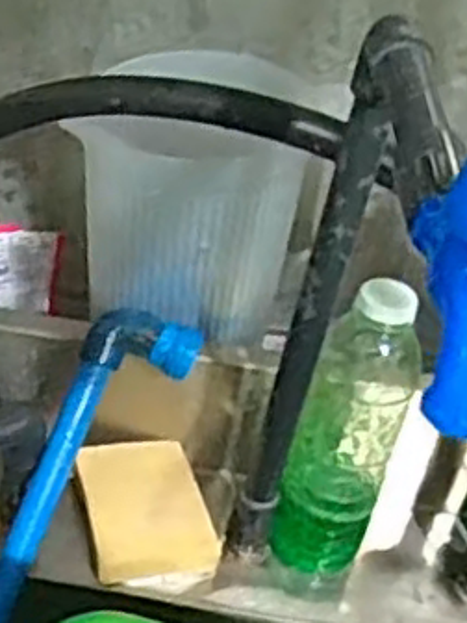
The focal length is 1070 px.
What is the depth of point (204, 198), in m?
0.638
